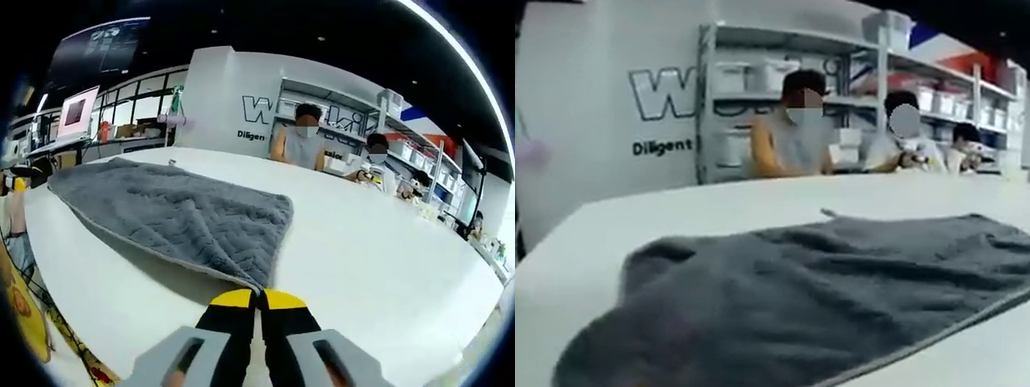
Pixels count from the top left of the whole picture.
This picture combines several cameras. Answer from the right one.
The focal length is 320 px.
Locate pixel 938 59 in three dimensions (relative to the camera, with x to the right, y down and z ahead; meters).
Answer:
(2.081, -1.935, 3.678)

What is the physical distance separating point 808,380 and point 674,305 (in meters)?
0.156

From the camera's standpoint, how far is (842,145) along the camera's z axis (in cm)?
280.8

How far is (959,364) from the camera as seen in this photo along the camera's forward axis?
183 mm

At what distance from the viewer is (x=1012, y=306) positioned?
0.249m

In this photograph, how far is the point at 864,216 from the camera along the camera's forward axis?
65.4 cm

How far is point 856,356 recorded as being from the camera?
0.668ft

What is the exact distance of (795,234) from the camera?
468 millimetres

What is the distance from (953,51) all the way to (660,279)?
482.5cm

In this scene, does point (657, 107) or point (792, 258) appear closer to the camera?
point (792, 258)

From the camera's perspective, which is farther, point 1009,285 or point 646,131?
point 646,131

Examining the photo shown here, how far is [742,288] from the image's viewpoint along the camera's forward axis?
0.318m

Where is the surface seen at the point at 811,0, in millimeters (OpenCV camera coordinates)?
(274, -1995, 2866)

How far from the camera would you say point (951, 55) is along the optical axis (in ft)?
12.359

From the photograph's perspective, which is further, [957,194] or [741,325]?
[957,194]

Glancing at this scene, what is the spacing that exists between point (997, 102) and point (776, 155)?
391.7 cm

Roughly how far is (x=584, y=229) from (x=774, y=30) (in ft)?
7.040
